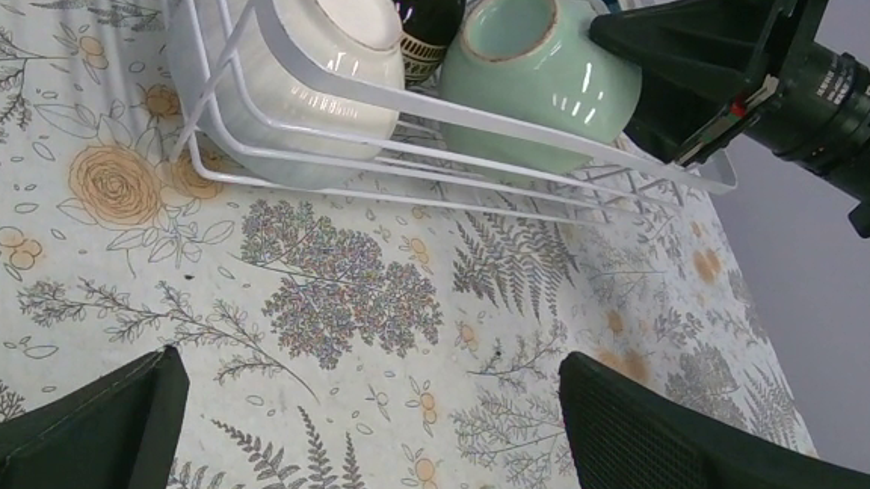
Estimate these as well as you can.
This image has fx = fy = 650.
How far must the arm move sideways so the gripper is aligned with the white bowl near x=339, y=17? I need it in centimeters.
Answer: 1.4 to the left
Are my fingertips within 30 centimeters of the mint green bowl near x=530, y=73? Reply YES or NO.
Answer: YES.
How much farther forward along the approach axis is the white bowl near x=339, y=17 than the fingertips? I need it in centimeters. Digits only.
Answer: 17.5
